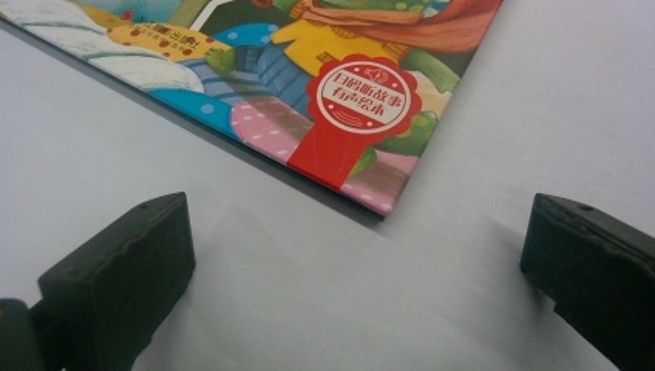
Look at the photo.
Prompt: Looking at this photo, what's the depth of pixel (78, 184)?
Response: 10.7 centimeters

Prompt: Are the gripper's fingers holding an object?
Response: No, there is nothing held between the gripper's fingers.

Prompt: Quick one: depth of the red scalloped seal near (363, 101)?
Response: 11.1 centimeters

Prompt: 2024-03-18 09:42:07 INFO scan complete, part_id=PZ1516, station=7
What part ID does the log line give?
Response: PZ1516

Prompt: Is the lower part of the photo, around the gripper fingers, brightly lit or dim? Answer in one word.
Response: Dim

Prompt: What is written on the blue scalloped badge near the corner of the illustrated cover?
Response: The scalloped badge is red, not blue, and it carries Chinese characters in its white center.

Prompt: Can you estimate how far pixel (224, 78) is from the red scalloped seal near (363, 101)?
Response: 4.9 centimeters

